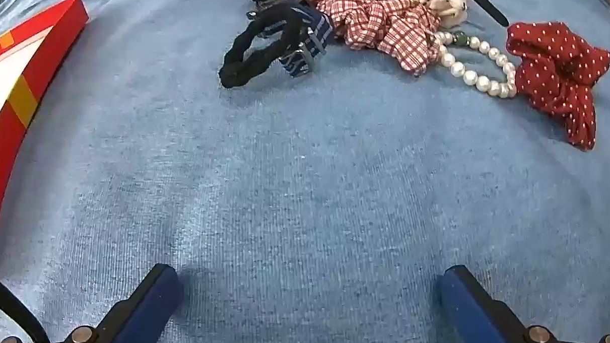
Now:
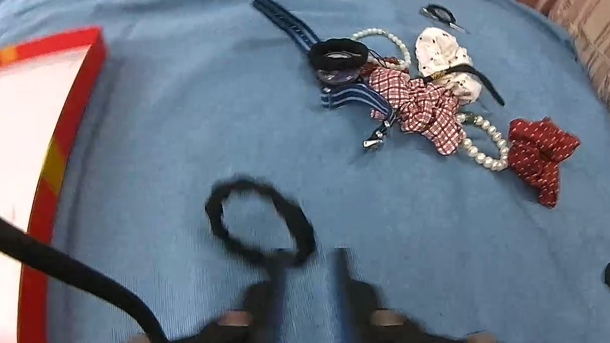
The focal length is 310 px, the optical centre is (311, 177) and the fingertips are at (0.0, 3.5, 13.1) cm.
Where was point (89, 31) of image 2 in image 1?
[65, 4]
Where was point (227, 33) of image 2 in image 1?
out of view
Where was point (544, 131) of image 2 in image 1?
[556, 36]
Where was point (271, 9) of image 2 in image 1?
out of view
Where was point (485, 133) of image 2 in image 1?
[484, 57]
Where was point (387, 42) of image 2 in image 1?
out of view
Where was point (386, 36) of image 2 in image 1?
out of view
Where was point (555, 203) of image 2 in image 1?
[592, 144]
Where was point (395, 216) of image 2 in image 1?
[324, 140]
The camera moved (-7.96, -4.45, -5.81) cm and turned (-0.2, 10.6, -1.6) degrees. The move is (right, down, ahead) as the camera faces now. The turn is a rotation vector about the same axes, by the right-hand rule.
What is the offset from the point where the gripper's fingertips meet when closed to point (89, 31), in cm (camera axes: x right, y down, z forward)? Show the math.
Match in image 1: (65, 4)
Lens distortion: too large to triangulate
Depth by eye ≈ 19.9 cm
Right of the camera ≈ -19.6 cm
Down from the camera ≈ -12.9 cm
From the fingertips = (right, down, depth) - fingertips = (-19.6, -12.9, 19.9) - (0.0, 3.5, 13.1) = (-19.6, -16.4, 6.8) cm
Between the fingers? no
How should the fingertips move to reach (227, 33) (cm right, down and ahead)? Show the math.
Match in image 1: out of view, so can't triangulate
Depth by eye ≈ 26.3 cm
Right of the camera ≈ -8.0 cm
Down from the camera ≈ -13.6 cm
From the fingertips = (right, down, depth) - fingertips = (-8.0, -13.6, 26.3) - (0.0, 3.5, 13.1) = (-8.0, -17.1, 13.2) cm
Between the fingers? no
